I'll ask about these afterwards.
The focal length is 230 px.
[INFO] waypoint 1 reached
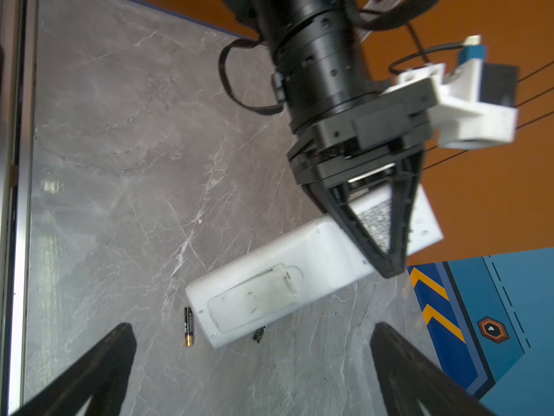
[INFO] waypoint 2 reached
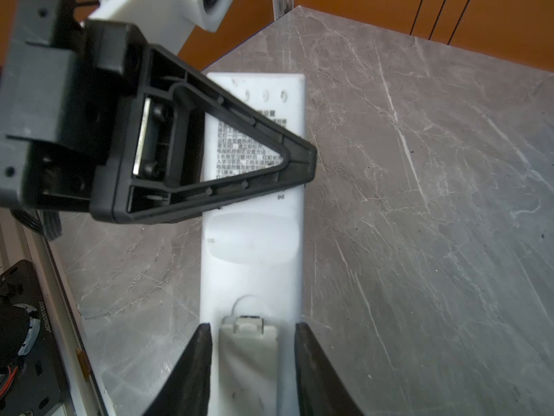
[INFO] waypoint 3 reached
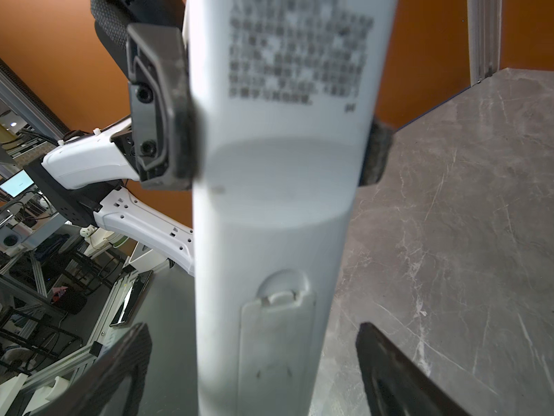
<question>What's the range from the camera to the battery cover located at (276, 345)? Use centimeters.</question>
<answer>7.5 centimeters</answer>
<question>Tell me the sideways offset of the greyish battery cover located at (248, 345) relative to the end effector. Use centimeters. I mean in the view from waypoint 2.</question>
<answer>left: 0.2 centimeters</answer>
